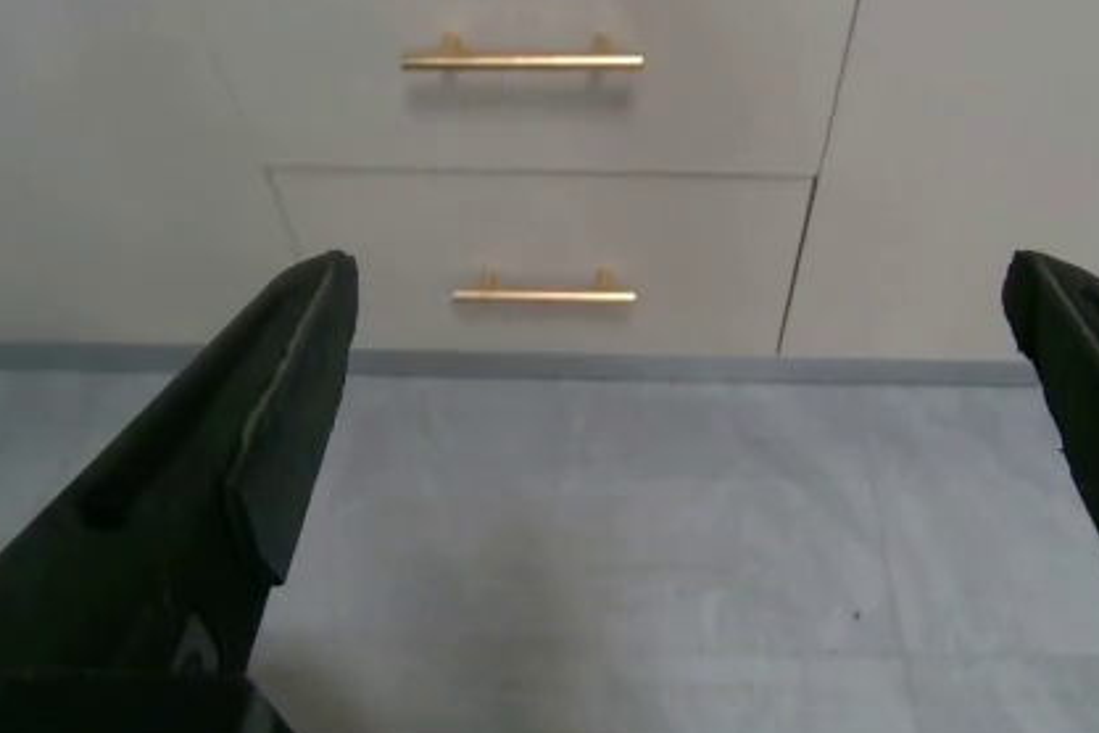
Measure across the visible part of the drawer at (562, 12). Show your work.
Physical size ≈ 40.1 cm
Endpoints: (204, 6), (849, 18)
Size in pixels = sqrt((849 - 204)^2 + (18 - 6)^2) = 645 px
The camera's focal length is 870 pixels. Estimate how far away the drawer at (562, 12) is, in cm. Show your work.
Distance from the camera = focal length * physical size / size in pixels = 870 * 40.1 / 645 = 54.1 cm
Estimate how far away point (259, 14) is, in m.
0.539
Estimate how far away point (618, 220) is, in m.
0.678
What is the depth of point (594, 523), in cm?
72.5
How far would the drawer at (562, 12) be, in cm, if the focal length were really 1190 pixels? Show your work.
Distance from the camera = focal length * physical size / size in pixels = 1190 * 40.1 / 645 = 74.0 cm
